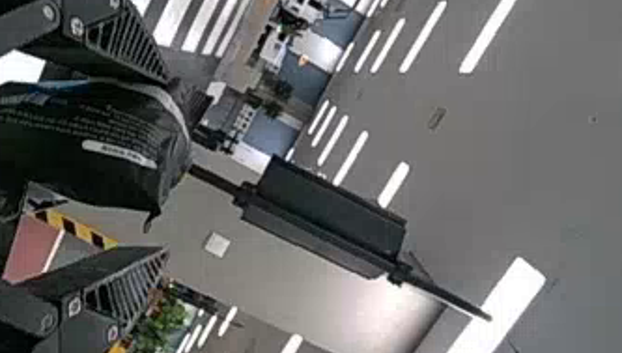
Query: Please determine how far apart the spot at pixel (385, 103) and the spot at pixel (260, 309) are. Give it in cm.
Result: Best guess: 438.6 cm.
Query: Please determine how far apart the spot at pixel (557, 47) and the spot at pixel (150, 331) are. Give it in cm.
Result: Best guess: 872.3 cm.
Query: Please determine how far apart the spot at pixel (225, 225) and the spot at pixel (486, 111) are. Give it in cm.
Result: Best guess: 234.8 cm.
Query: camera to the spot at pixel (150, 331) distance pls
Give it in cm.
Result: It's roughly 851.9 cm from the lens.
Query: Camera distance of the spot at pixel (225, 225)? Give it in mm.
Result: Somewhere near 2417 mm.
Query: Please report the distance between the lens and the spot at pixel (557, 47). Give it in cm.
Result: I'd say 287.6 cm.
